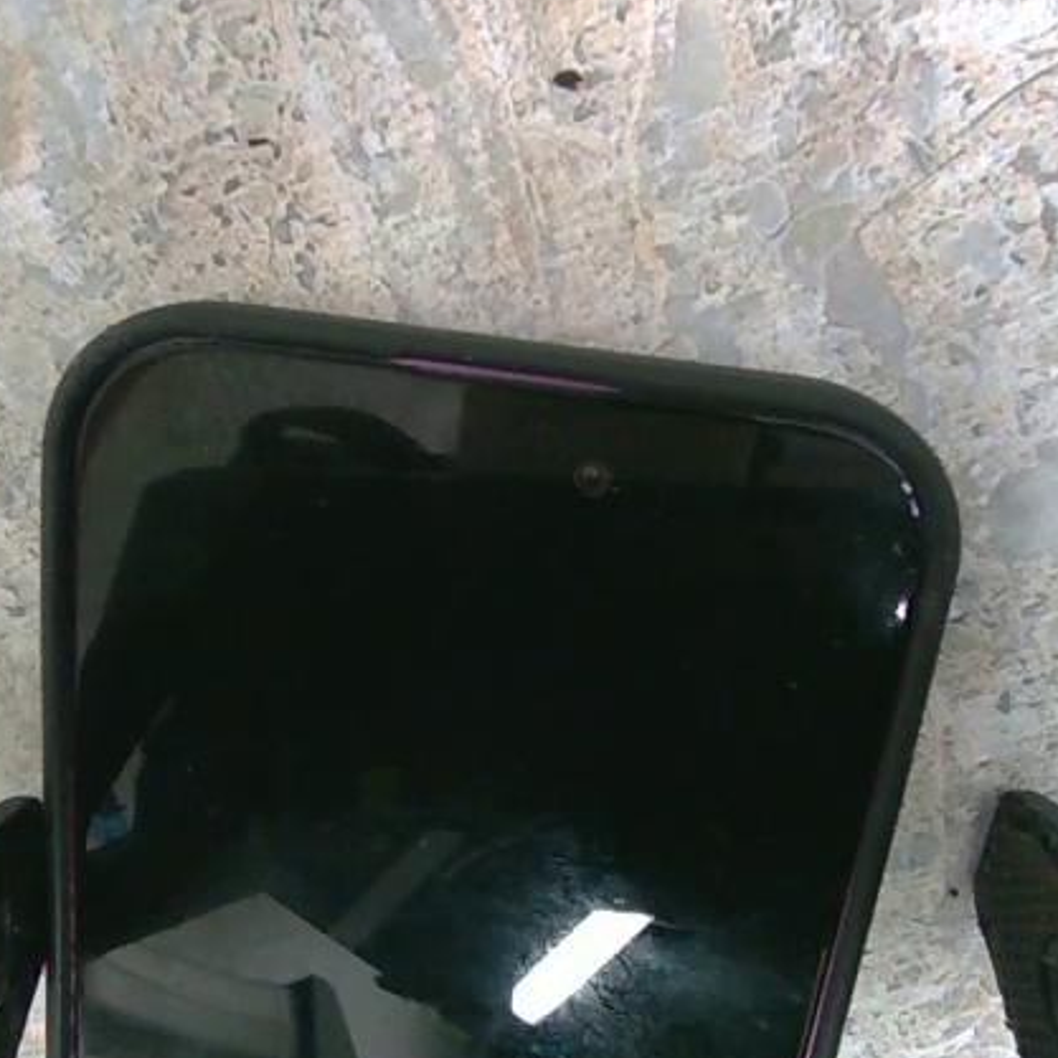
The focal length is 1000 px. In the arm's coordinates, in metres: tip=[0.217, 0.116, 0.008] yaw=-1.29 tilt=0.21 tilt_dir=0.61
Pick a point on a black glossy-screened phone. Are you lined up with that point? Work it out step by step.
Black glossy-screened phone: pixel (493, 716)
Spot straight below the gripper: (523, 851)
Offset right in the picture ≈ -0.002 m
Offset up in the picture ≈ 0.015 m
Picture right, in the arm's axes = (cos(yaw), sin(yaw)) = (cos(-1.29), sin(-1.29)) = (0.277, -0.961)
Picture up, in the arm's axes = (-sin(yaw), cos(yaw)) = (0.961, 0.277)
Move = offset right × picture right + offset up × picture up = -0.002 × (0.277, -0.961) + 0.015 × (0.961, 0.277) = (0.014, 0.006) m
New position = tip + move = (0.217, 0.116) + (0.014, 0.006) = (0.231, 0.122) m
Distance to move = √(0.014² + 0.006²) = 0.015 m
Lined up (within 0.02 m)? 0.015 < 0.02, so yes
